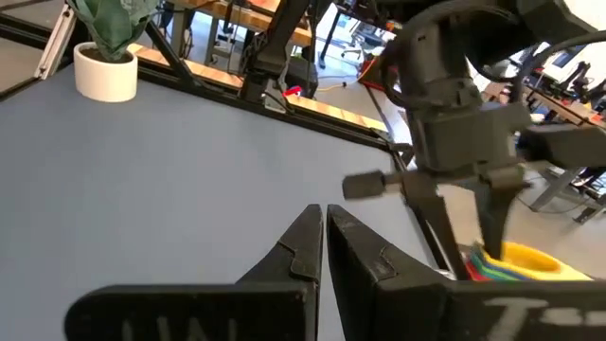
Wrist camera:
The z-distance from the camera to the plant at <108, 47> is 52.7 centimetres.
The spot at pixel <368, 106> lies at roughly 343.4 centimetres from the camera.
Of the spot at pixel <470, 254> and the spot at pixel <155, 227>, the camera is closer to the spot at pixel <470, 254>.
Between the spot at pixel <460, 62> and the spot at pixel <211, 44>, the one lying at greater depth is the spot at pixel <211, 44>.
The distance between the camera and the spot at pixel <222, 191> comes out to 47.3 centimetres.
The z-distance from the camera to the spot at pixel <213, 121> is 62.7 centimetres.
